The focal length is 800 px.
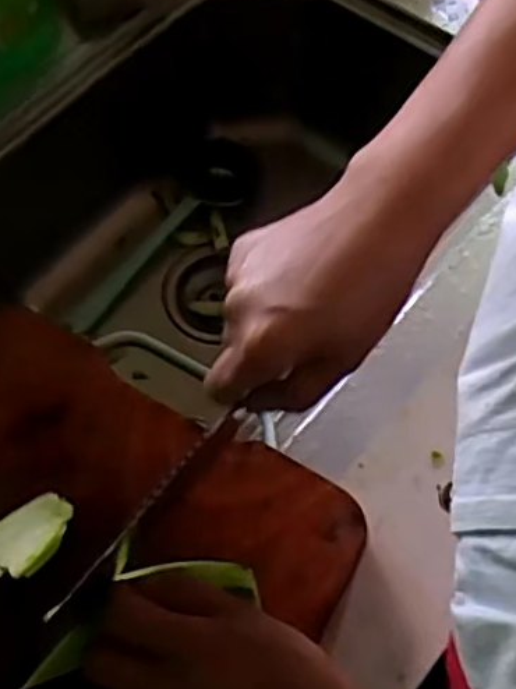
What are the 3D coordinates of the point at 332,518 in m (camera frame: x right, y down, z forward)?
(0.041, 0.098, 0.460)

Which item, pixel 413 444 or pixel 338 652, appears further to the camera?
pixel 413 444

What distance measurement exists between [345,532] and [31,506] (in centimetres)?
17.7

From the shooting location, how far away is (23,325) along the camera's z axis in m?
0.503

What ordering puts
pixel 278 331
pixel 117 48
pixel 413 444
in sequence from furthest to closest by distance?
pixel 117 48 > pixel 413 444 > pixel 278 331

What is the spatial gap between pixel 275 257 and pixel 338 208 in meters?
0.034

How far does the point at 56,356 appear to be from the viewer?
49.3cm

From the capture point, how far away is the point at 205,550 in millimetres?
446

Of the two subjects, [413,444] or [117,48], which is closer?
[413,444]

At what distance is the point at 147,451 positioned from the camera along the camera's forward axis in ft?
1.546

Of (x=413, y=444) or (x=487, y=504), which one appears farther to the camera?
(x=413, y=444)

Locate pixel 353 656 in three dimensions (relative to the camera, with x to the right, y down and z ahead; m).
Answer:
(0.052, 0.171, 0.452)

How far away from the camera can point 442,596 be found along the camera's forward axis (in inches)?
18.49

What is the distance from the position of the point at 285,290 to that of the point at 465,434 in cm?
9.6

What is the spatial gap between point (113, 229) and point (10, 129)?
0.173 metres

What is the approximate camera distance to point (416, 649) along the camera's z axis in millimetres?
458

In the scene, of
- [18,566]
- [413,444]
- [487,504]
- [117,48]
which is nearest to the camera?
[487,504]

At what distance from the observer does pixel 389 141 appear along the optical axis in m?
0.346

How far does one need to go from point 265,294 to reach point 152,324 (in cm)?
42.0

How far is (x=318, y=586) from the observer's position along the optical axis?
1.433ft

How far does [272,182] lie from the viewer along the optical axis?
2.510 ft

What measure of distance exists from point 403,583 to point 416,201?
24.1 cm

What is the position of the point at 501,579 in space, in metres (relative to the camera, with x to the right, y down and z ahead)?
(0.074, 0.072, 0.255)
